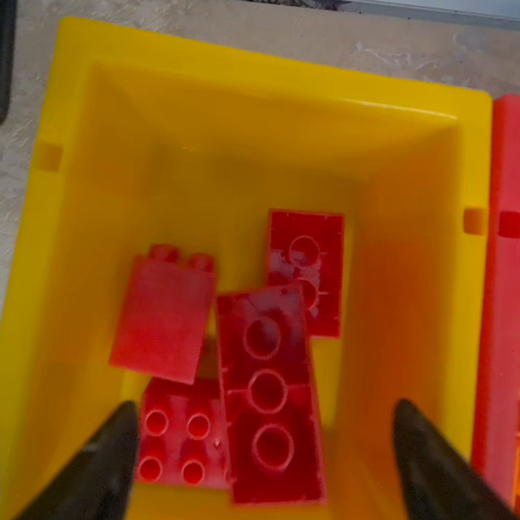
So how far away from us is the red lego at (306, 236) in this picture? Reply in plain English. The red lego at (306, 236) has a depth from the camera of 14.6 centimetres.
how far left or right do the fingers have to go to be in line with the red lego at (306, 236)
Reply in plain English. The TCP must translate sideways to align with the red lego at (306, 236), by 1.9 centimetres to the right.
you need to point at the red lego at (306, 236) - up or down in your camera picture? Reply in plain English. To point right at the red lego at (306, 236), the image-frame shift for the gripper is up.
